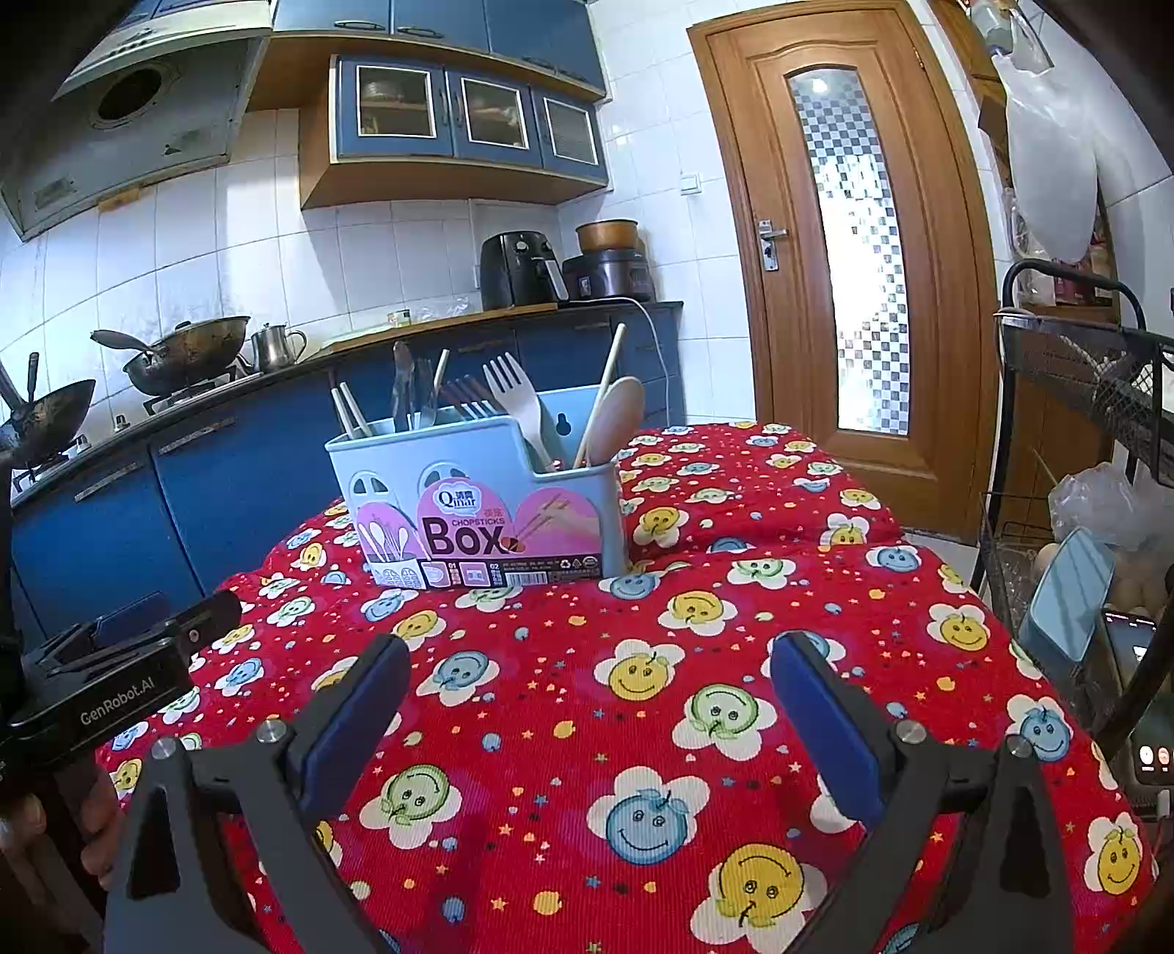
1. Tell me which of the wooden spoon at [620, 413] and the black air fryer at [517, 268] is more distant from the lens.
It would be the black air fryer.
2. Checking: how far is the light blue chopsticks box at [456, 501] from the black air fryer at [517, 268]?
About 1.20m apart.
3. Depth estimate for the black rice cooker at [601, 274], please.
The depth is 1.40m.
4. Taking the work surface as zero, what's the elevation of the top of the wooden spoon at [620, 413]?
Its top is 0.11m up.
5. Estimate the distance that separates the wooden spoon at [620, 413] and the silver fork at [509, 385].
0.10m or so.
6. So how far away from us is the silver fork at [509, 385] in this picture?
About 0.29m.
